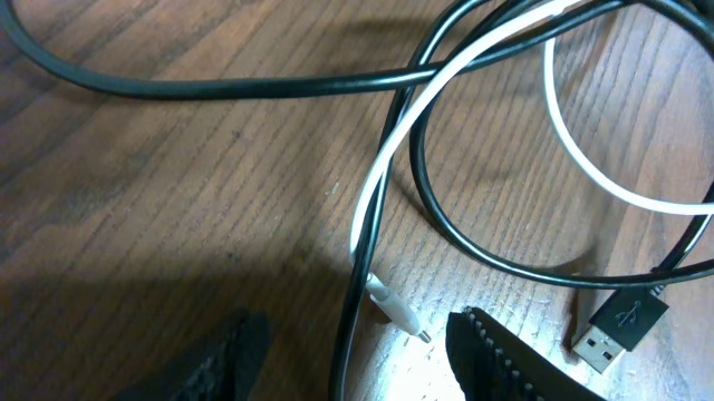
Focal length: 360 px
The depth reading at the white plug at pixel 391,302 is 0.111 metres.
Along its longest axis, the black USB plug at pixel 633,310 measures 0.033 metres.
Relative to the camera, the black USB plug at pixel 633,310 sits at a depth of 0.124 metres.
